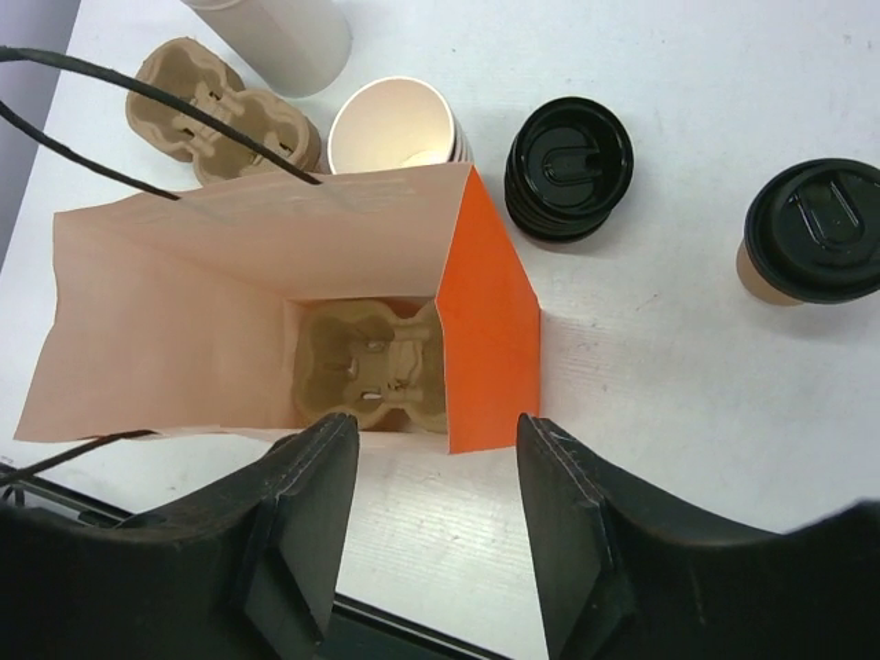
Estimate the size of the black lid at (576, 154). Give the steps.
True span ≈ 10.5 cm
Edges: (525, 232), (607, 109)
Span in the image = √((607 - 525)² + (232 - 109)²) = 148 px
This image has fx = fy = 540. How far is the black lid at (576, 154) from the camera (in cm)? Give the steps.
Depth = focal length · true span / span in the image = 540 · 10.5 / 148 = 38.3 cm
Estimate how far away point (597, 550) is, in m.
0.08
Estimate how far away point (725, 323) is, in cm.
41.3
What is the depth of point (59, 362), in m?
0.26
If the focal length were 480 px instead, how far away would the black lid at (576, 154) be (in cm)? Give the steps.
Depth = focal length · true span / span in the image = 480 · 10.5 / 148 = 34.1 cm
